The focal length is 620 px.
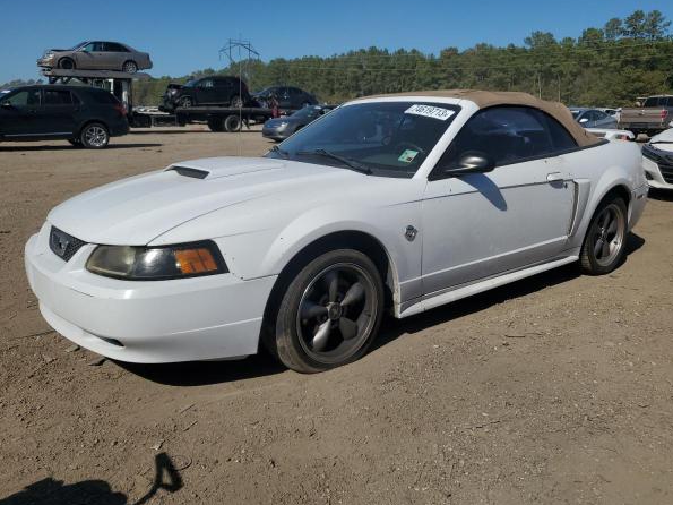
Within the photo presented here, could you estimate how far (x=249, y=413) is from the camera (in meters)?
3.02

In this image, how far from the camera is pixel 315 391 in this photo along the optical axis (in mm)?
3235

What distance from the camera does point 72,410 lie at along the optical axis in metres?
3.07

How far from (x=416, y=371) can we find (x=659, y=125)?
25.8m

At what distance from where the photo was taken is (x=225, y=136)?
940 inches

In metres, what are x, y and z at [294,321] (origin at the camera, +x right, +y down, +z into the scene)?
(-0.22, 0.36, 3.23)

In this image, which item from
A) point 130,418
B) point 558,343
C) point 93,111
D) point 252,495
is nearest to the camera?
point 252,495

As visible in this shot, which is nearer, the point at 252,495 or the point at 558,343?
the point at 252,495

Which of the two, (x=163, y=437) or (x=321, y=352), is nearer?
(x=163, y=437)

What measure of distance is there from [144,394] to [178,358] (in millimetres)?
380

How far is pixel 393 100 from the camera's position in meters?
4.53

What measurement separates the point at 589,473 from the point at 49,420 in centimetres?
246

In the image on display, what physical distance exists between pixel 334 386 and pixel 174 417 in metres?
0.82

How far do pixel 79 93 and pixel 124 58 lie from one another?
9.76 metres

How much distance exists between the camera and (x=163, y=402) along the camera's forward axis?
3.16 m

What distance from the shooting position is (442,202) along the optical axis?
3.74 metres

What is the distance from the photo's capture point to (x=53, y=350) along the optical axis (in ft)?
12.3

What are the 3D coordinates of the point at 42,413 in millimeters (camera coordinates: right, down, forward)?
(-1434, 787, 3036)

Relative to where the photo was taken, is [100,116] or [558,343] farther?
[100,116]

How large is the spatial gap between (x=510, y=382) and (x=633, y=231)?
15.5 feet

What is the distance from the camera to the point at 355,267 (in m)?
3.43

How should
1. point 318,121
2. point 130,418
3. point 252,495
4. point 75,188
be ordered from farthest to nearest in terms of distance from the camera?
point 75,188 → point 318,121 → point 130,418 → point 252,495

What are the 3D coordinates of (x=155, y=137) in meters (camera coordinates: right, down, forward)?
(-6.70, -4.25, 23.02)
